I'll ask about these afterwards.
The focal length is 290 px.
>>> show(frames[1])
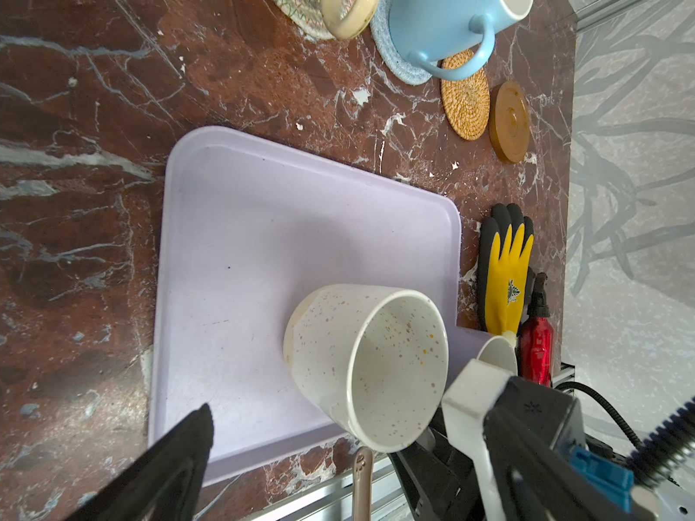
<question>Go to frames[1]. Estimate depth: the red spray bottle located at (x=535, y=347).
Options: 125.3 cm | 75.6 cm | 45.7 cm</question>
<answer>45.7 cm</answer>
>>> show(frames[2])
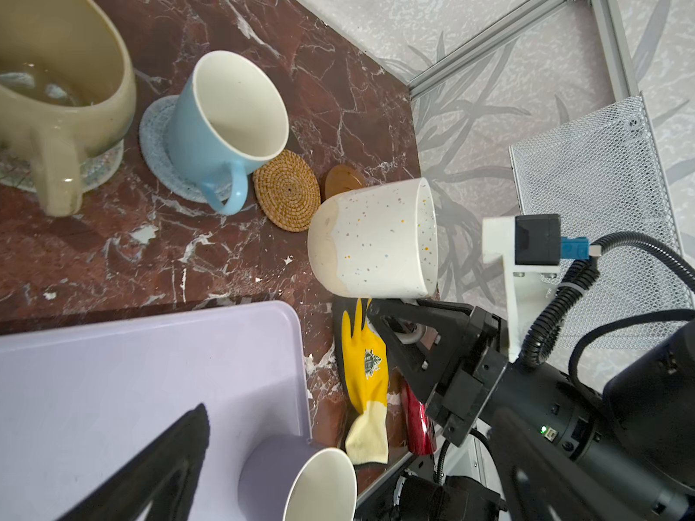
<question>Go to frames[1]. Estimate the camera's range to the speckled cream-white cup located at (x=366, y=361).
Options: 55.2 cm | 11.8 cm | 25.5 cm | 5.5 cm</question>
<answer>25.5 cm</answer>
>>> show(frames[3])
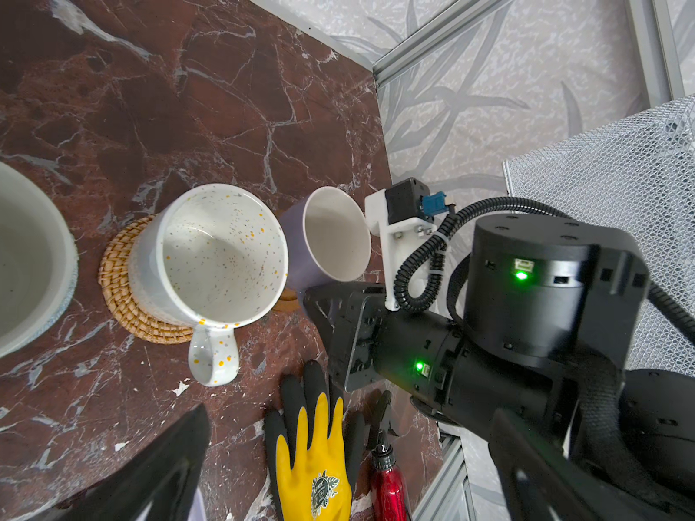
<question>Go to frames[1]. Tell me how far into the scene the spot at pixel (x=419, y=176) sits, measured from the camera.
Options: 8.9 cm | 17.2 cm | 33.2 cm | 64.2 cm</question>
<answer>33.2 cm</answer>
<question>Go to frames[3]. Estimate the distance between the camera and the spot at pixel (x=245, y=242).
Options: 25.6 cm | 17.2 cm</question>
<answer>25.6 cm</answer>
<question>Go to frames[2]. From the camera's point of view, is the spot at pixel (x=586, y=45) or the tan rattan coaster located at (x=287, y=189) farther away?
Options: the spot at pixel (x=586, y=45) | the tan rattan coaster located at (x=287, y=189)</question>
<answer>the spot at pixel (x=586, y=45)</answer>
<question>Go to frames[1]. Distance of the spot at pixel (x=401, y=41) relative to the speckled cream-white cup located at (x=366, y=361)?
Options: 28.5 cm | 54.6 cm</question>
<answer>28.5 cm</answer>
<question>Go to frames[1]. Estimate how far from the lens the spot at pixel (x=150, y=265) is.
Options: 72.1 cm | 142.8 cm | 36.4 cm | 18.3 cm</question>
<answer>18.3 cm</answer>
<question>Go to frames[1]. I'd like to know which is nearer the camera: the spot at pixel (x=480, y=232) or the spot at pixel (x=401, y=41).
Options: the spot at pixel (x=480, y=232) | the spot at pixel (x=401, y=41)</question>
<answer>the spot at pixel (x=401, y=41)</answer>
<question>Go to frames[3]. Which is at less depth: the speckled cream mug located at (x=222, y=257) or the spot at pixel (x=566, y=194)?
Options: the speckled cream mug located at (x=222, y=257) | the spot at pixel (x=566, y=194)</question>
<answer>the speckled cream mug located at (x=222, y=257)</answer>
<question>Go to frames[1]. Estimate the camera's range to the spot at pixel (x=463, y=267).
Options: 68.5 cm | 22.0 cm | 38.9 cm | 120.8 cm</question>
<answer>38.9 cm</answer>
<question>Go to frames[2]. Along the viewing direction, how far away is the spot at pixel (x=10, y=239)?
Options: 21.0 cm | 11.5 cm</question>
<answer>21.0 cm</answer>
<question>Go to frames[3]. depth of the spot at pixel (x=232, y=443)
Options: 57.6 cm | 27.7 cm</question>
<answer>27.7 cm</answer>
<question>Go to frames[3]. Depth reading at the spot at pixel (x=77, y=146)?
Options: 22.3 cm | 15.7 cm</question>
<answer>22.3 cm</answer>
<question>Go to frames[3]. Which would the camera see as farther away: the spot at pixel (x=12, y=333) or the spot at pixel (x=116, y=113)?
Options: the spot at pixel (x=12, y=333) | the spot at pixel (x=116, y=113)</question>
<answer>the spot at pixel (x=116, y=113)</answer>
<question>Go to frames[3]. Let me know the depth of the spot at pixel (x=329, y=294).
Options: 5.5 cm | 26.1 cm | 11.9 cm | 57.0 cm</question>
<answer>26.1 cm</answer>
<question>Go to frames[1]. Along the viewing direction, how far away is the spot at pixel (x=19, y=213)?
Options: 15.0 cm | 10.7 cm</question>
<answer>15.0 cm</answer>
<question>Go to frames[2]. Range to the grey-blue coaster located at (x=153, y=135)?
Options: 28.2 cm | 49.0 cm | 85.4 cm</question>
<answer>28.2 cm</answer>
